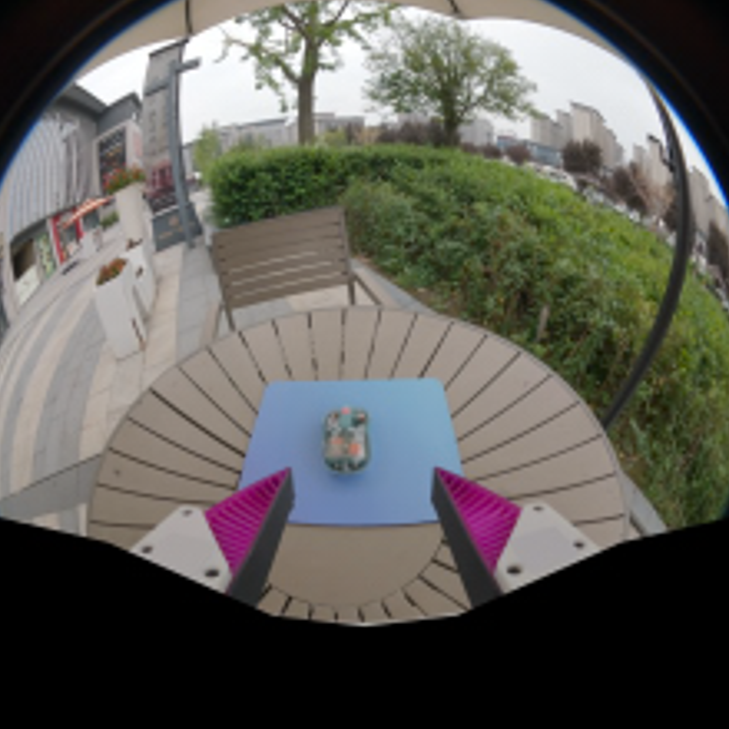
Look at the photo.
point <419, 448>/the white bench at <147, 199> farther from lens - Not visible
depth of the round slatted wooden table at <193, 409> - 15.4 inches
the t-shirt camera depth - Not found
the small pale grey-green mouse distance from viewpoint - 12.7 inches
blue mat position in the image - <352, 458>
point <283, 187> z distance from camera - 107.7 inches
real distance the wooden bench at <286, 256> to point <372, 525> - 35.7 inches
